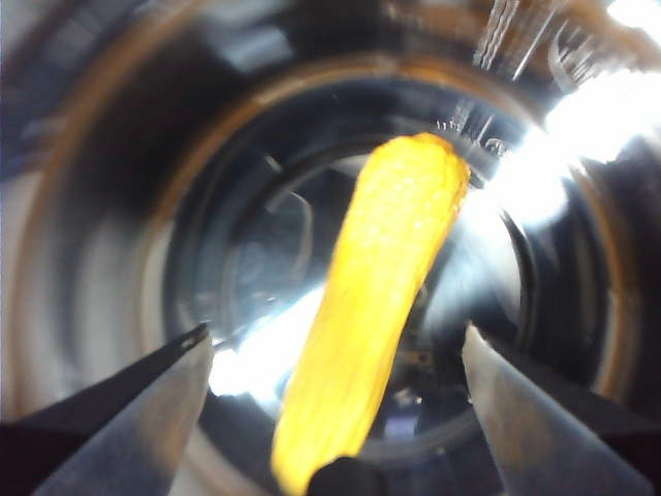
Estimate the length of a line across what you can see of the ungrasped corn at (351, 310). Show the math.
True size ≈ 2.8 cm
Edges: (322, 299), (402, 331)
Size in the image = √((402 − 322)² + (331 − 299)²) = 86 px
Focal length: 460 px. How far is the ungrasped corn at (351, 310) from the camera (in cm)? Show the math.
Depth = focal length × true size ÷ size in the image = 460 × 2.8 ÷ 86 = 15.0 cm
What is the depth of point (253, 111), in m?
0.21
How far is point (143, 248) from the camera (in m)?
0.20
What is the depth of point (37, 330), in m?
0.16
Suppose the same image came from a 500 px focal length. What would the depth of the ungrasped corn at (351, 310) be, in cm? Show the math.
Depth = focal length × true size ÷ size in the image = 500 × 2.8 ÷ 86 = 16.3 cm
